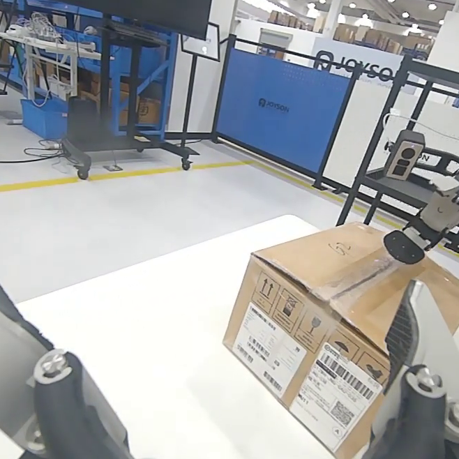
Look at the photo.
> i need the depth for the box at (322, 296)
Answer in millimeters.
375 millimeters
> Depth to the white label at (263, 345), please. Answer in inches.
17.8 inches
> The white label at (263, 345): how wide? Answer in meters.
0.098 meters
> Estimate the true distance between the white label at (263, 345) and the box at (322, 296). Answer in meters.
0.122 meters
